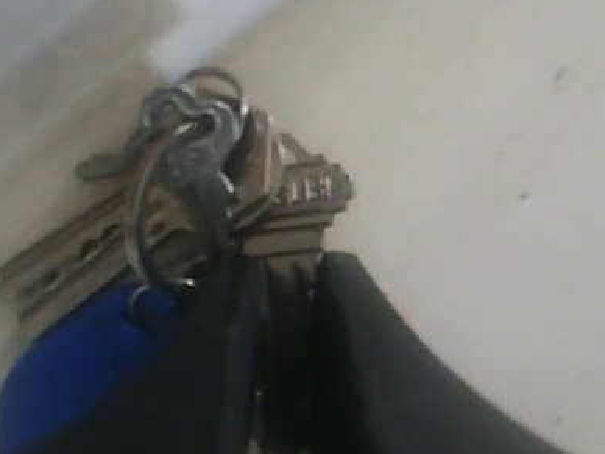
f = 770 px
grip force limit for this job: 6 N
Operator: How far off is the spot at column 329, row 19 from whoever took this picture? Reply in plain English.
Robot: Its depth is about 13.0 centimeters.
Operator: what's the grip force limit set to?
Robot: 6 N
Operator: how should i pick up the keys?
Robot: grip one key firmly and lift slowly
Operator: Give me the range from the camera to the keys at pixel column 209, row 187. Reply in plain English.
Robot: About 11.8 centimeters.
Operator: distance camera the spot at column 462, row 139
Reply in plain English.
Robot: The depth is 13.1 centimeters.
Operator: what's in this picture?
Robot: a dark gripper is reaching for a bunch of metal keys on a ring with a plastic tag, lying on a pale surface.
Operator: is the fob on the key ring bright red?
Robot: no, the fob on the key ring is blue.
